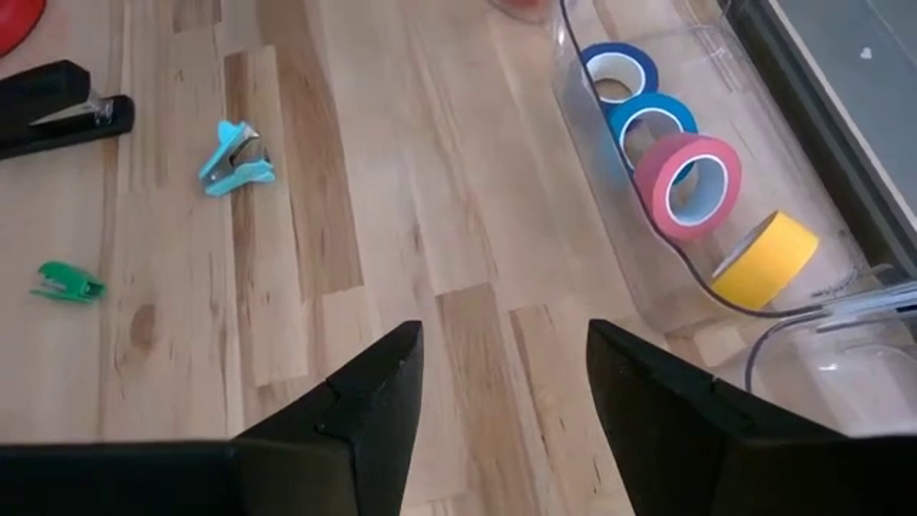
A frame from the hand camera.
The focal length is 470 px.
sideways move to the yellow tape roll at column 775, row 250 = Right: 5.8 in.
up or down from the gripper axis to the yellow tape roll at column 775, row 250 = Down.
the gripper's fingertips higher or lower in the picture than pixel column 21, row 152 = Lower.
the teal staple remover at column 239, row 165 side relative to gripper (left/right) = Left.
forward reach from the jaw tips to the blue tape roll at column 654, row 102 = 8.3 in.
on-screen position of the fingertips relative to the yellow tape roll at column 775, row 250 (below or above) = Below.
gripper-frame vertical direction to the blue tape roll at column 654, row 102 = Up.
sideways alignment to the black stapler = Left: 12.6 in.
